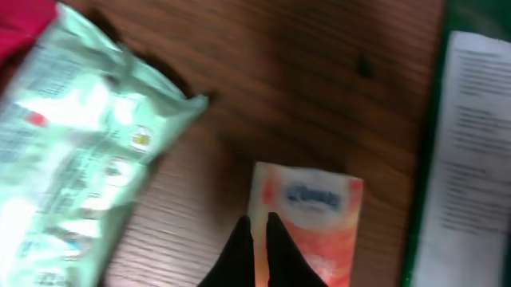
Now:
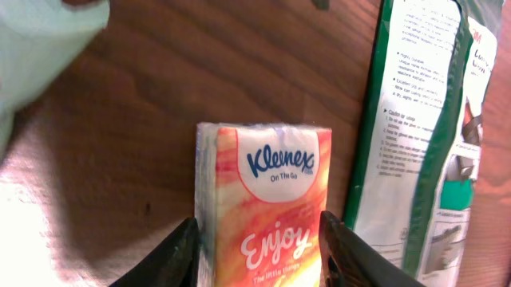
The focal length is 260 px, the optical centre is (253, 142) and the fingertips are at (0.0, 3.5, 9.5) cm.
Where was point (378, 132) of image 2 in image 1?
[439, 184]
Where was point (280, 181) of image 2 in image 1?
[311, 213]
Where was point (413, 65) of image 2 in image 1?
[478, 117]
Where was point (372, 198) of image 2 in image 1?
[435, 253]
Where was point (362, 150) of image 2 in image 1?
[421, 200]
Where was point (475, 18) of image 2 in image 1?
out of view
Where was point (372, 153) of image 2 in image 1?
[433, 205]
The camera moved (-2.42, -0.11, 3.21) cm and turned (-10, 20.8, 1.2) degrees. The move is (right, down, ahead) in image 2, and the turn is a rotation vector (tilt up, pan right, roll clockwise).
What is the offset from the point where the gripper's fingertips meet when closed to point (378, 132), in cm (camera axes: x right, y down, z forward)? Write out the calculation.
In image 1: (439, 184)
Lens distortion: small
Without the rotation = (439, 184) rotated by (10, -20.8, -1.2) degrees = (321, 132)
Shift in x = 321 − 378 = -57 px
Pixels from centre = 321 − 253 = 68 px
Depth = (focal length × move right − pixels from centre × move ahead) / shift = (260 × (-2.42) − 68 × 3.21) / (-57) = (-629.2 − 218.28) / (-57) = -847.48 / (-57) = 14.9 cm
Right of the camera = (x − centre x) × depth / focal length = (378 − 253) × 14.9 / 260 = 7.2 cm
Down from the camera = (y − centre y) × depth / focal length = (132 − 142) × 14.9 / 260 = -0.6 cm
Offset = (right, down, depth) − fingertips = (7.2, -0.6, 14.9) − (0.0, 3.5, 9.5) = (7.2, -4.1, 5.4) cm
Between the fingers? no
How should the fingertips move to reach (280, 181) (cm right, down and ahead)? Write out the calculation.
In image 1: (311, 213)
Lens distortion: small
Without the rotation = (311, 213) rotated by (10, -20.8, -1.2) degrees = (216, 165)
Shift in x = 216 − 280 = -64 px
Pixels from centre = 216 − 253 = -37 px
Depth = (focal length × move right − pixels from centre × move ahead) / shift = (260 × (-2.42) − (-37) × 3.21) / (-64) = (-629.2 − (-118.77)) / (-64) = -510.43 / (-64) = 8.0 cm
Right of the camera = (x − centre x) × depth / focal length = (280 − 253) × 8.0 / 260 = 0.8 cm
Down from the camera = (y − centre y) × depth / focal length = (181 − 142) × 8.0 / 260 = 1.2 cm
Offset = (right, down, depth) − fingertips = (0.8, 1.2, 8.0) − (0.0, 3.5, 9.5) = (0.8, -2.3, -1.5) cm
Between the fingers? no
